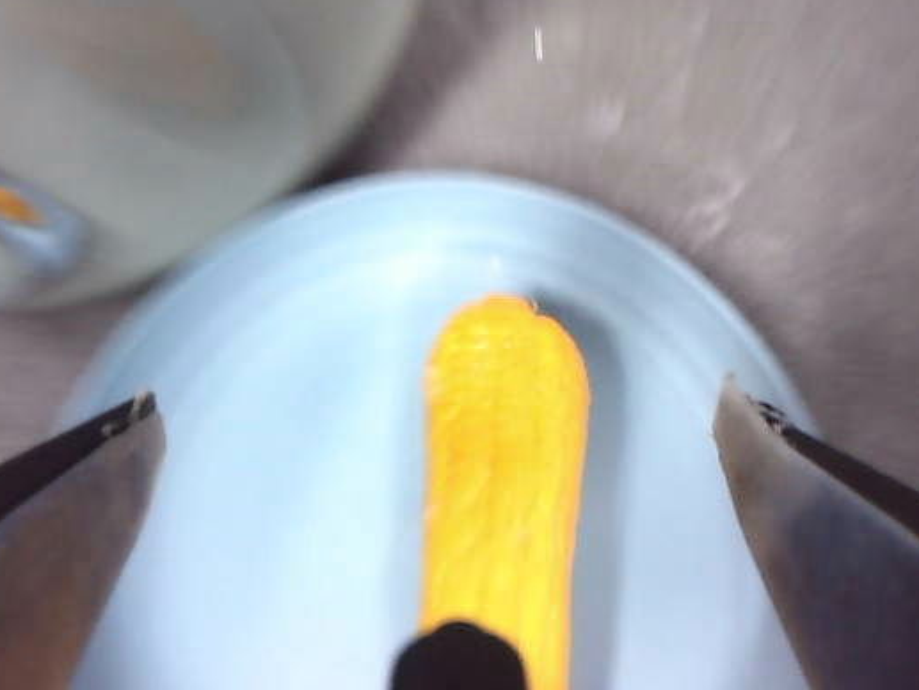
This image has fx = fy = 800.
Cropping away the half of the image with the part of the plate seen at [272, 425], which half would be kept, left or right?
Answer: right
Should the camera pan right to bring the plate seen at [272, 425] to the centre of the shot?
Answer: no
